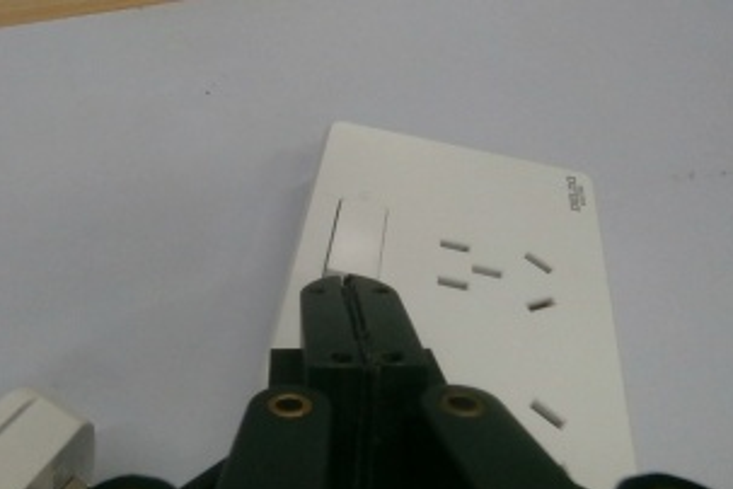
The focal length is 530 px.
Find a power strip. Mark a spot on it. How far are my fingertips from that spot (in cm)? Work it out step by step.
Where the fingertips would meet: pixel (335, 325), depth ≈ 11.4 cm
Power strip: pixel (458, 223), depth ≈ 14.9 cm
Ahead = object depth - fingertip depth = 14.9 - 11.4 = 3.5 cm
Right of the fingertips ≈ 3.8 cm
Down from the fingertips ≈ -2.7 cm
Straight-line distance = √(ahead² + right² + down²) = √(3.5² + 3.8² + (-2.7)²) = 5.8 cm
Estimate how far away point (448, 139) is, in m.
0.21
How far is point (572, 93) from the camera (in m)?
0.23
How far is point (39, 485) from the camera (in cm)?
9.7
